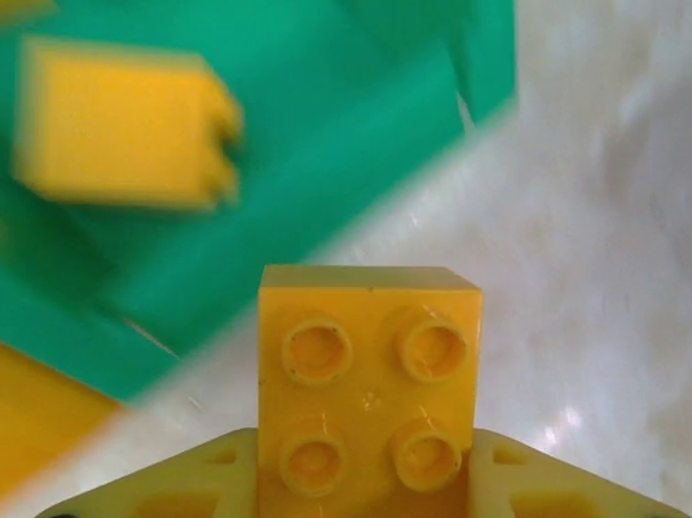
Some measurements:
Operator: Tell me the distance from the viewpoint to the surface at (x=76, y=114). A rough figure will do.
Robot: 5 inches from the camera.
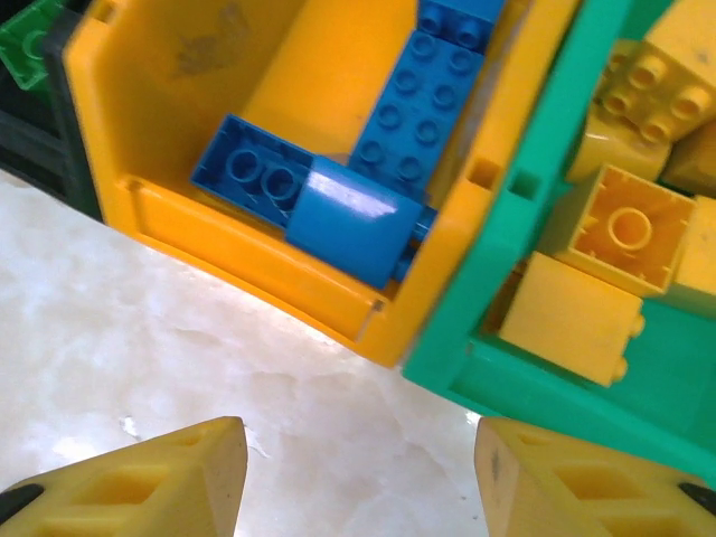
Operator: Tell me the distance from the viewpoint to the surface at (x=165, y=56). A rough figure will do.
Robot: 6 inches from the camera.
